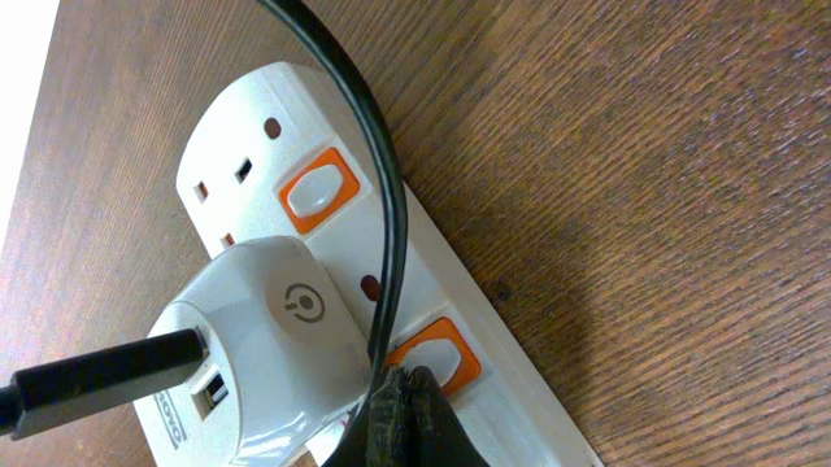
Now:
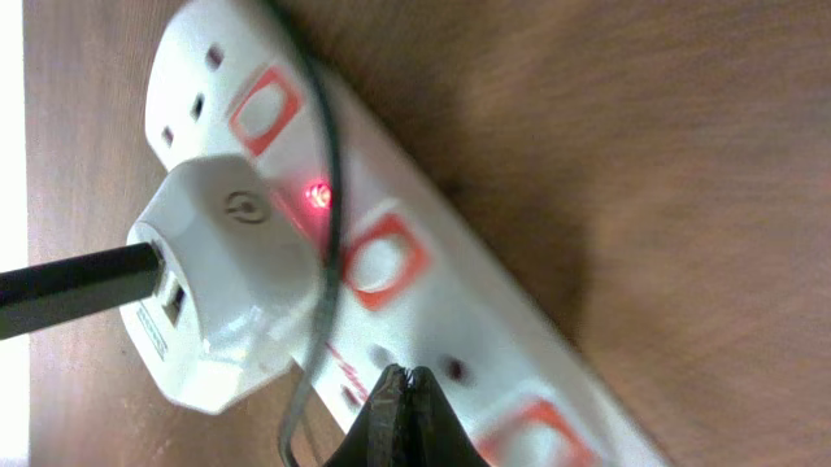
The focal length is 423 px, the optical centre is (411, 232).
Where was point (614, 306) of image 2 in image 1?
[666, 439]
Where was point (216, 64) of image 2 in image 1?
[271, 135]
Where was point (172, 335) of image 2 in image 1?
[196, 425]
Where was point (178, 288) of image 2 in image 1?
[214, 379]
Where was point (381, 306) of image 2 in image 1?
hidden
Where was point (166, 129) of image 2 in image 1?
[201, 183]
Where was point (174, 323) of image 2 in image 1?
[204, 416]
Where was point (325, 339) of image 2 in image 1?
hidden
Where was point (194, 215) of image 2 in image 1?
[250, 310]
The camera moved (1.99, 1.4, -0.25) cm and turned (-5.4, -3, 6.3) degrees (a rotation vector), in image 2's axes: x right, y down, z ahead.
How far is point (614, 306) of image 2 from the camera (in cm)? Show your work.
In image 1: (666, 439)
Lens distortion: small
Without the rotation = (666, 439) rotated by (5.4, 3, -6.3) degrees = (706, 368)
Parallax in x = 706 - 614 = 92 px
Pixels from centre = 706 - 411 = 295 px
Depth = (focal length * move right - pixels from centre * move ahead) / parallax = (423 * 1.99 - 295 * (-0.25)) / 92 = (841.77 - (-73.75)) / 92 = 915.52 / 92 = 10.0 cm
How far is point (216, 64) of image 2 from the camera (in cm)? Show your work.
In image 1: (271, 135)
Lens distortion: small
Without the rotation = (271, 135) rotated by (5.4, 3, -6.3) degrees = (280, 109)
Parallax in x = 280 - 216 = 64 px
Pixels from centre = 280 - 411 = -131 px
Depth = (focal length * move right - pixels from centre * move ahead) / parallax = (423 * 1.99 - (-131) * (-0.25)) / 64 = (841.77 - 32.75) / 64 = 809.02 / 64 = 12.6 cm
